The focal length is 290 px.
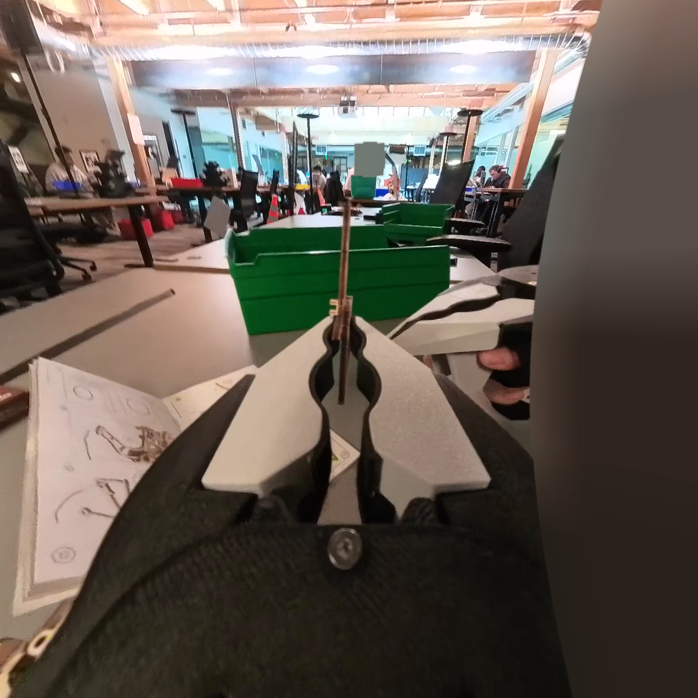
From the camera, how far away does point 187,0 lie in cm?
437.2

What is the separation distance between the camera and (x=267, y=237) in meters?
0.499

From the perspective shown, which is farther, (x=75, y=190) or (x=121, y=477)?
(x=75, y=190)

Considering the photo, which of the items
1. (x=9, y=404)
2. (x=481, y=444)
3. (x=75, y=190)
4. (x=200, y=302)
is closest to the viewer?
(x=481, y=444)

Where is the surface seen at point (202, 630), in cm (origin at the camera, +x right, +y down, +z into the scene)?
(-2.1, 4.0, 4.1)

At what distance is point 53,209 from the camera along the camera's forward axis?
6.297 ft

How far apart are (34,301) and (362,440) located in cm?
302.0

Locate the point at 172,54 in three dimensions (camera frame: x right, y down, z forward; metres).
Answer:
(-2.785, -4.652, 4.630)

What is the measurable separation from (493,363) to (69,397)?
0.256 meters

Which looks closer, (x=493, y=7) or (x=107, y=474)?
(x=107, y=474)

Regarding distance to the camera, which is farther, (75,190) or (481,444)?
(75,190)

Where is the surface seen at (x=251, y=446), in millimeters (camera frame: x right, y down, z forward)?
(-24, 24, 72)

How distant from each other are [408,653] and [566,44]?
6.427m

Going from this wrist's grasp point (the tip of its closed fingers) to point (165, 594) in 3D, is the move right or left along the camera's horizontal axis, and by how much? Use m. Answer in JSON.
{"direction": "left", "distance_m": 0.028}

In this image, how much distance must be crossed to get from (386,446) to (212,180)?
4.801 meters

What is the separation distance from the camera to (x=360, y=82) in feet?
15.593

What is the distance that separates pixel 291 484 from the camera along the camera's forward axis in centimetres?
6.6

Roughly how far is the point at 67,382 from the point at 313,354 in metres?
0.190

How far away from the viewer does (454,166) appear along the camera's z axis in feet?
6.701

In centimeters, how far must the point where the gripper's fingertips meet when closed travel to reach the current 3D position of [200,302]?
40.1

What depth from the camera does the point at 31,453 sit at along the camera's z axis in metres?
0.133

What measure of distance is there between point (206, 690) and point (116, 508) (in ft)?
0.421

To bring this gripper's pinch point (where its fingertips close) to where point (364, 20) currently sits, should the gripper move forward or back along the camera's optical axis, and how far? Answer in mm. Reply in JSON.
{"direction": "forward", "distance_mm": 4001}

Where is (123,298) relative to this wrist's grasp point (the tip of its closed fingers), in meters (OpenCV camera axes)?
(-0.367, -0.067, 0.324)

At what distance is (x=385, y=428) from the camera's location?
7.7 centimetres

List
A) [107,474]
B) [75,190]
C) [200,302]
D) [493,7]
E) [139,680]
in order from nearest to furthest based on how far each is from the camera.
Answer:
[139,680]
[107,474]
[200,302]
[75,190]
[493,7]

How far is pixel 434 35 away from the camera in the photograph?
4.035m
